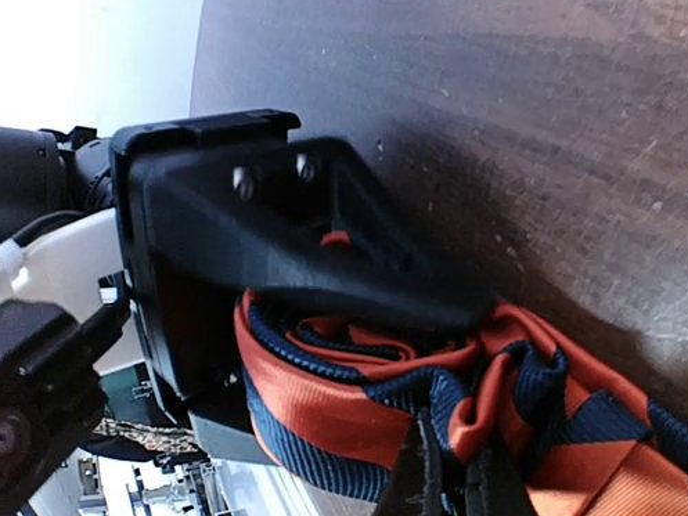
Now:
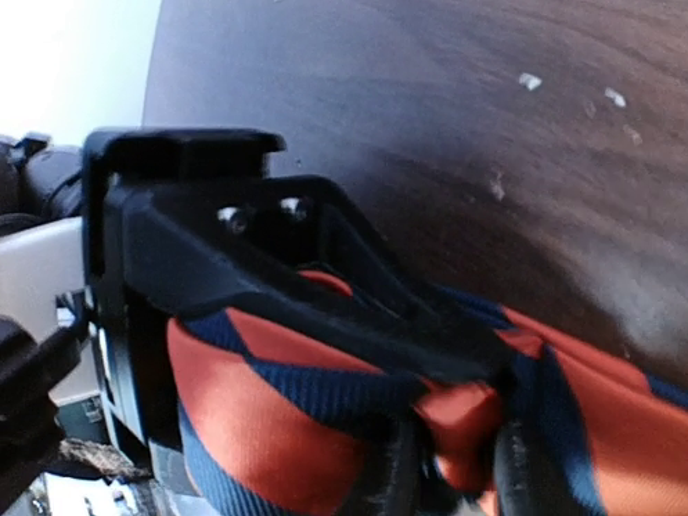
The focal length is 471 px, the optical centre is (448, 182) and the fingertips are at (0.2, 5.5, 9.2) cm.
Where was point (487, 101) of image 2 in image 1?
[682, 66]
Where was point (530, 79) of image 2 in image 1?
out of view
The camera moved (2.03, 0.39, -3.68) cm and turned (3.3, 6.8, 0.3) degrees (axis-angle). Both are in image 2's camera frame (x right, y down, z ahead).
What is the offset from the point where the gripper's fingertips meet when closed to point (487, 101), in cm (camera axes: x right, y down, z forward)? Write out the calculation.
Match in image 1: (682, 66)
Lens distortion: too large to triangulate
Depth by eye ≈ 11.1 cm
Right of the camera = (x - centre x) * depth / focal length = (487 - 448) * 11.1 / 471 = 0.9 cm
Down from the camera = (y - centre y) * depth / focal length = (101 - 182) * 11.1 / 471 = -1.9 cm
From the fingertips = (right, down, depth) - fingertips = (0.9, -1.9, 11.1) - (0.2, 5.5, 9.2) = (0.7, -7.4, 1.9) cm
If I closed now, would that point be between the fingertips? no
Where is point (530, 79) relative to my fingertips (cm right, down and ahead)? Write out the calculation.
Match in image 1: out of view, so can't triangulate
Depth by eye ≈ 10.1 cm
Right of the camera = (x - centre x) * depth / focal length = (530 - 448) * 10.1 / 471 = 1.8 cm
Down from the camera = (y - centre y) * depth / focal length = (79 - 182) * 10.1 / 471 = -2.2 cm
From the fingertips = (right, down, depth) - fingertips = (1.8, -2.2, 10.1) - (0.2, 5.5, 9.2) = (1.6, -7.7, 0.9) cm
If I closed now, would that point be between the fingertips? no
